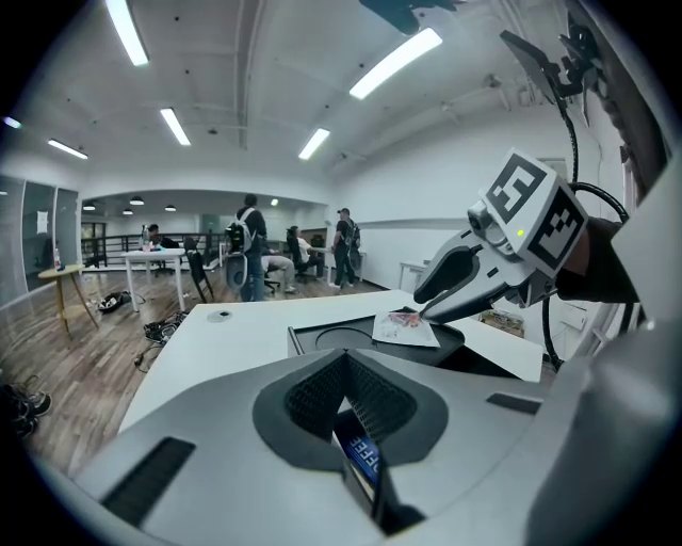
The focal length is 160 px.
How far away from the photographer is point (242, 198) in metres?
3.742

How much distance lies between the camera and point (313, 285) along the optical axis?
3.302m

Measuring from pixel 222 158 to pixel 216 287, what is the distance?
123.56 inches

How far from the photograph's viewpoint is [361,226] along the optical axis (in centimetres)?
374.0

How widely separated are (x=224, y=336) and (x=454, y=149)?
307.1cm

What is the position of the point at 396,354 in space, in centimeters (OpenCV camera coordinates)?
(6.9, 10.6, 18.7)

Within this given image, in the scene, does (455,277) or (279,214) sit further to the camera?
(279,214)

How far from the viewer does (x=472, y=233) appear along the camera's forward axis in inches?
6.16

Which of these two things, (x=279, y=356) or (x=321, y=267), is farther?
(x=321, y=267)

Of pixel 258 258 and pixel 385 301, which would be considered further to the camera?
pixel 258 258

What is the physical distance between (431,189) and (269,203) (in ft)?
13.422

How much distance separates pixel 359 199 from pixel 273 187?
2.285 metres

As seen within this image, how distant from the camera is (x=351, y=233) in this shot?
9.771ft

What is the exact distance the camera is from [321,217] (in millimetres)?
5169

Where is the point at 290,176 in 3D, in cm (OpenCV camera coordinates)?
(-141.2, -257.0, 388.4)

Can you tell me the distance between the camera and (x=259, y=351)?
259 mm

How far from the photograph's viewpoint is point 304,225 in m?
5.022
